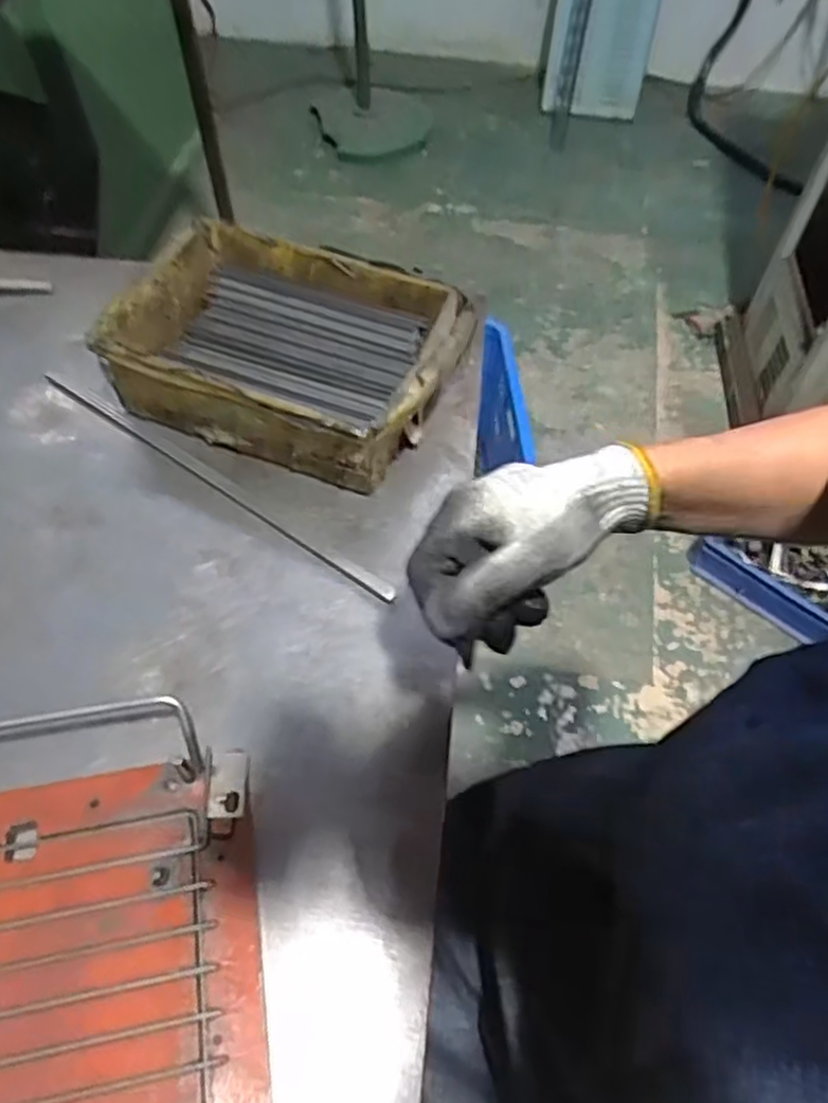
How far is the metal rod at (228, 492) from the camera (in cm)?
55.7
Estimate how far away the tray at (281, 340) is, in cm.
58.5
